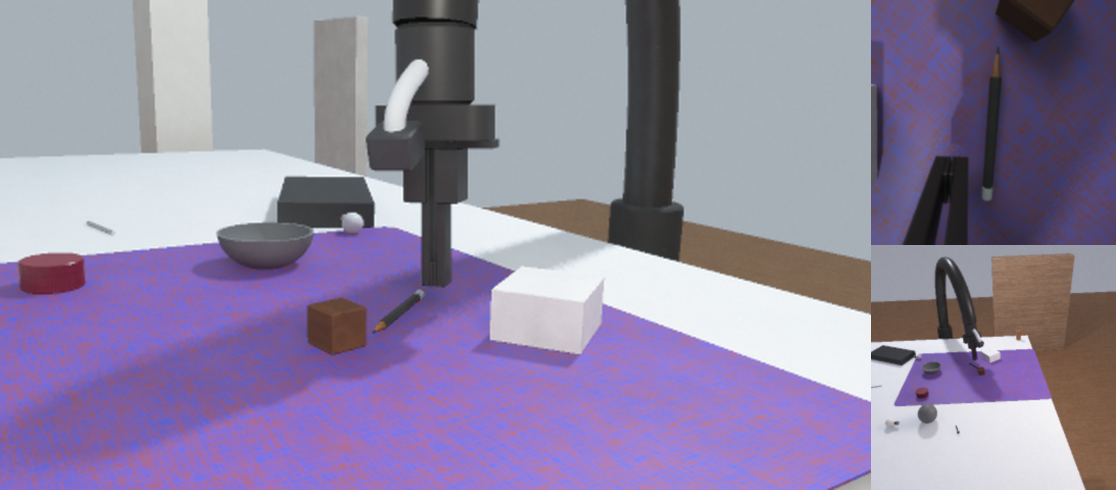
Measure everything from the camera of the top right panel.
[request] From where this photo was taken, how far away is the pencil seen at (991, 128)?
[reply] 4.5 inches.
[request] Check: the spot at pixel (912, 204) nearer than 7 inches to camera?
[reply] Yes.
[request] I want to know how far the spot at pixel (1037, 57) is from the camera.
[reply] 4.4 inches.
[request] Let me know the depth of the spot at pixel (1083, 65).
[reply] 4.5 inches.
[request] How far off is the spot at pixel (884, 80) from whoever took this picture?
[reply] 4.2 inches.
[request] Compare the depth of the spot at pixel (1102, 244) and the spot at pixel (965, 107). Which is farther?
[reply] The spot at pixel (1102, 244).
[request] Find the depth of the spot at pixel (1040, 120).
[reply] 4.8 inches.
